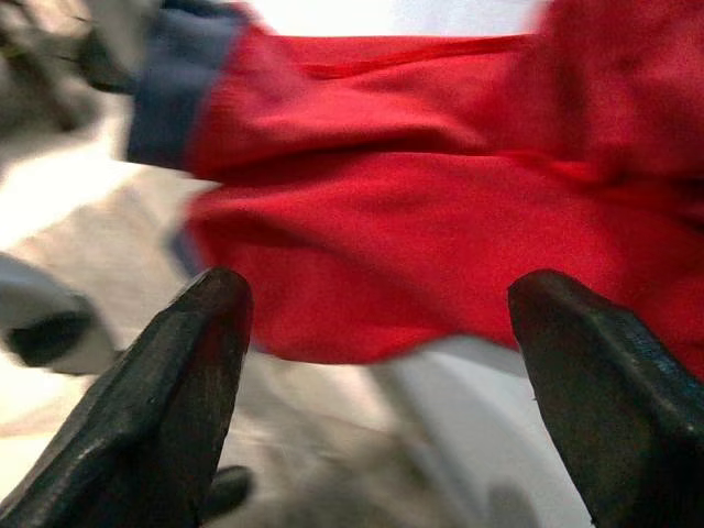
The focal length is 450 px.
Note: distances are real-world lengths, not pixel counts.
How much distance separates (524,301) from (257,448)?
81.1cm

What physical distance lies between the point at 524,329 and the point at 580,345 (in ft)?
0.075

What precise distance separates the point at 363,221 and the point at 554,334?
0.079m

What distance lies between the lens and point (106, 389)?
61 mm

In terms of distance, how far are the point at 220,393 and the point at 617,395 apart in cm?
6.3

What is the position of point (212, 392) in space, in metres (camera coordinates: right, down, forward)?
(-0.023, 0.022, 0.073)

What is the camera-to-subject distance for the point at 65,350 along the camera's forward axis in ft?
1.743

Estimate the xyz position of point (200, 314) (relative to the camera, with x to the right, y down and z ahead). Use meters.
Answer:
(-0.025, 0.009, 0.074)

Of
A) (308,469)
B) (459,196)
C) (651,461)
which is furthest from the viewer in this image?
(308,469)

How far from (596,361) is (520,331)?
0.029 m

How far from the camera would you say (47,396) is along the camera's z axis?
806mm

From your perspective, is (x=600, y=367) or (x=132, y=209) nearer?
(x=600, y=367)

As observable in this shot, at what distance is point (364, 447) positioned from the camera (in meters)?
0.829

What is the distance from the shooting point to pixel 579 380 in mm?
74

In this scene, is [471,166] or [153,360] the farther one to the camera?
[471,166]

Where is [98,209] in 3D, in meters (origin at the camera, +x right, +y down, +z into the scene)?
(-0.528, -0.102, 0.929)

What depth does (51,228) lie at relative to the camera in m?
0.912

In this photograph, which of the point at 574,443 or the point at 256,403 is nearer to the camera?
the point at 574,443

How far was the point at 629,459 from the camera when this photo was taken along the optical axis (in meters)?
0.063

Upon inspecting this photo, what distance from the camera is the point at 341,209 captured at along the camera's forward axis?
149mm

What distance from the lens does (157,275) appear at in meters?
0.882

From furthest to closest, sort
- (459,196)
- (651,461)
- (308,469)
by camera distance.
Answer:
(308,469)
(459,196)
(651,461)

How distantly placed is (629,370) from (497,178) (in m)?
0.101
